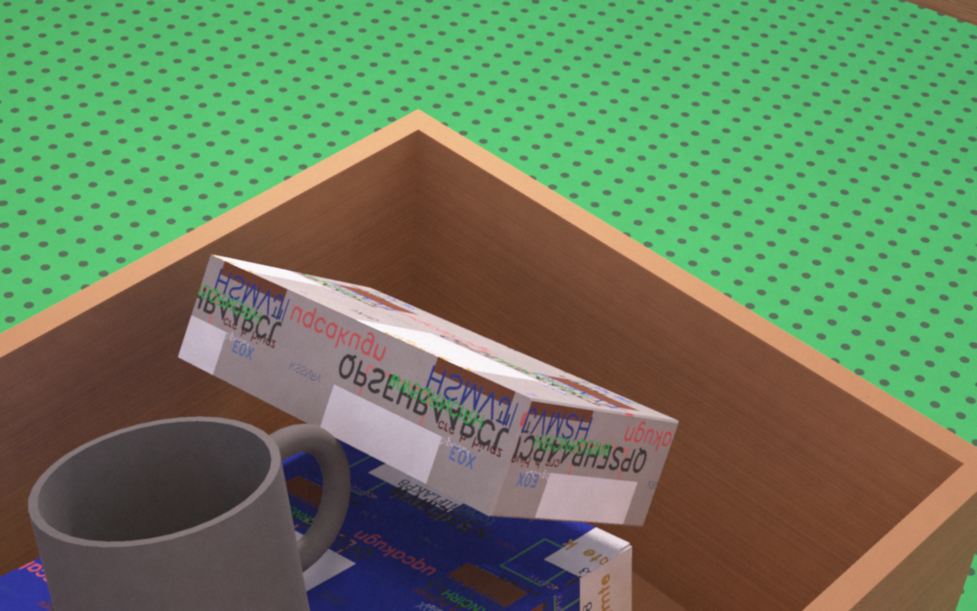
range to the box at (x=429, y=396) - 63.2 cm
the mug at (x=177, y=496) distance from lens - 65.0 cm
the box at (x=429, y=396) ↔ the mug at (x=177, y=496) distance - 9.6 cm
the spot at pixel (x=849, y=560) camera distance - 74.6 cm
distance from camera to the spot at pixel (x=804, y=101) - 115.9 cm
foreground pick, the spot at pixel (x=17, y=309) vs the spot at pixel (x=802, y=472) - the spot at pixel (x=802, y=472)
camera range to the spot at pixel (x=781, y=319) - 99.9 cm
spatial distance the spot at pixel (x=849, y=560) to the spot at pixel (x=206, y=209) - 44.7 cm
